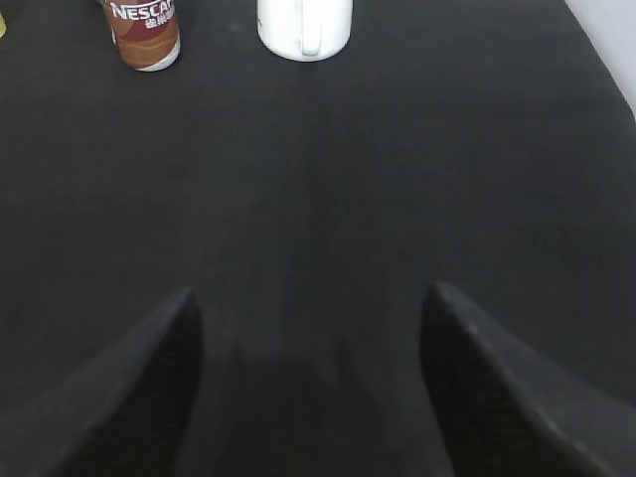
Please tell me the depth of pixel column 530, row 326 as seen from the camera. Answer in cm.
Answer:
Somewhere near 26.4 cm.
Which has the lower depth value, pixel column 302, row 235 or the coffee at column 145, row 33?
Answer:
Going with pixel column 302, row 235.
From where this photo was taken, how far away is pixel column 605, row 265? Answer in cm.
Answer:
Estimated at 28.9 cm.
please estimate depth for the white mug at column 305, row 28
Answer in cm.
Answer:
Depth: 37.8 cm.
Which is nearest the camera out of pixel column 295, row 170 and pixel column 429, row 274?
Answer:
Pixel column 429, row 274 is closest.
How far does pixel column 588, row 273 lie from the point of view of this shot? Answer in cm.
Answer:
Depth: 28.5 cm.
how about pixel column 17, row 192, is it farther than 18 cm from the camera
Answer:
Yes
